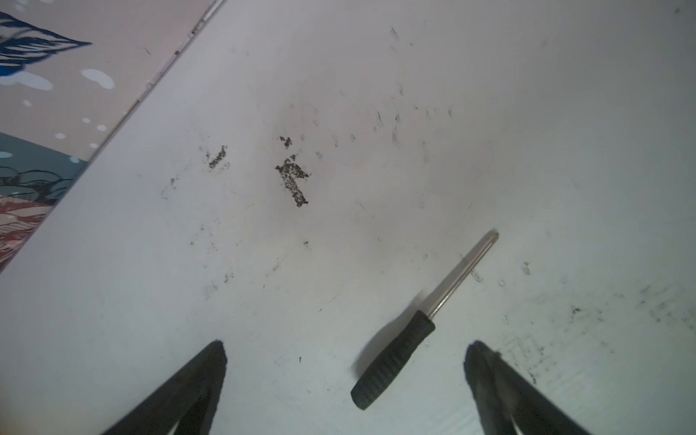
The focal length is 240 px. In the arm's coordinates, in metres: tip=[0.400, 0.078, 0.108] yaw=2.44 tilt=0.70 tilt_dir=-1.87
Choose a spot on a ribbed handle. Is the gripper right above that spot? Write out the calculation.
Ribbed handle: pixel (388, 364)
Spot straight below the gripper: (384, 307)
Error right in the image ≈ 0.004 m
Error up in the image ≈ -0.032 m
Image right, in the arm's axes = (cos(yaw), sin(yaw)) = (cos(2.44), sin(2.44)) = (-0.764, 0.645)
Image up, in the arm's axes = (-sin(yaw), cos(yaw)) = (-0.645, -0.764)
Move = error right * image right + error up * image up = 0.004 * (-0.764, 0.645) + (-0.032) * (-0.645, -0.764) = (0.018, 0.027) m
Goal = tip + move = (0.400, 0.078) + (0.018, 0.027) = (0.418, 0.105) m
Distance to move = sqrt(0.018^2 + 0.027^2) = 0.032 m
Lined up (within 0.02 m)? 0.032 >= 0.02, so no
